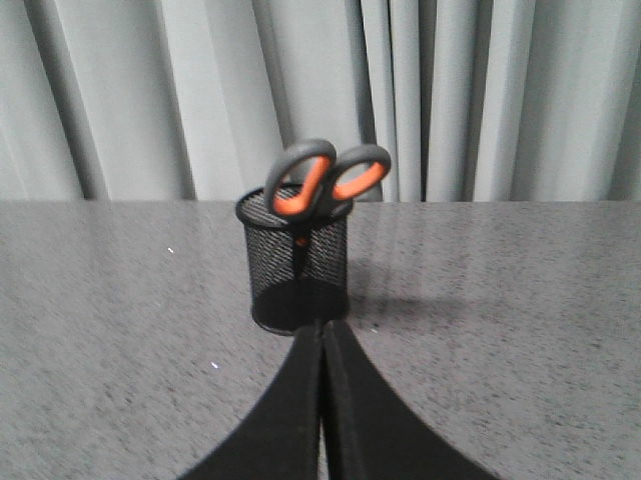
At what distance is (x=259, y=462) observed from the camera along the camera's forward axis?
0.06m

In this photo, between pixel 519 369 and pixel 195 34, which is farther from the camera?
pixel 195 34

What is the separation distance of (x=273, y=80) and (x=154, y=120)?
0.527 ft

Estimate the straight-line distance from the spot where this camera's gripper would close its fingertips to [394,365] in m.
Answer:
0.24

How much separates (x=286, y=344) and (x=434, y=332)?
11.1 cm

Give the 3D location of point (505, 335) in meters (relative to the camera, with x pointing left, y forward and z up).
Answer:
(-0.134, 0.365, -0.079)

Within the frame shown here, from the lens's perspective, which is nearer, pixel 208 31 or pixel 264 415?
pixel 264 415

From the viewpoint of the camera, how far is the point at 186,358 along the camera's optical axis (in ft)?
1.16

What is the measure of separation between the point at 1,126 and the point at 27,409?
0.46 meters

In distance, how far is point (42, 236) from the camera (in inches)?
21.73

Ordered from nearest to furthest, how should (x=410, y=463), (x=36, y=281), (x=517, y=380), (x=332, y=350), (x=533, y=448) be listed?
(x=410, y=463) → (x=332, y=350) → (x=533, y=448) → (x=517, y=380) → (x=36, y=281)

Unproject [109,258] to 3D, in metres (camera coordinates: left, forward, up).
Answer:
(0.217, 0.498, -0.029)

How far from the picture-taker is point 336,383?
86 mm

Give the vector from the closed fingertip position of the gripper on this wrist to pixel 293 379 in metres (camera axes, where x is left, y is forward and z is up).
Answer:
(0.006, -0.031, 0.005)

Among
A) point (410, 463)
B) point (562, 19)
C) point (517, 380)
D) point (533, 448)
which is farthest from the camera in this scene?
point (562, 19)

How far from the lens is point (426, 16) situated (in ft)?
1.79

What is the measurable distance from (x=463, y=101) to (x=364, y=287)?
274 millimetres

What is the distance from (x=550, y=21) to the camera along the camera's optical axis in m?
0.54

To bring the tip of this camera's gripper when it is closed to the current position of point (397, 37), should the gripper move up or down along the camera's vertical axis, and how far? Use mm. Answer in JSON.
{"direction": "up", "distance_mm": 243}

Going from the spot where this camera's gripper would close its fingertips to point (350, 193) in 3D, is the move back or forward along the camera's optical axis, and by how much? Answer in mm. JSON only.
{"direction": "forward", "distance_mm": 200}

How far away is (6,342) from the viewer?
14.96 inches

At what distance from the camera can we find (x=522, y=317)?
384mm

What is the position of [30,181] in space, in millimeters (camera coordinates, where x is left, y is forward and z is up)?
(395, 666, 65)

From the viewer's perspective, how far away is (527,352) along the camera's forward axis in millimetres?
347

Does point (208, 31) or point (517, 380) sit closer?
point (517, 380)

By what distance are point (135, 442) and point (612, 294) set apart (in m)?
0.37

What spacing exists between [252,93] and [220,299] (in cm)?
27.1
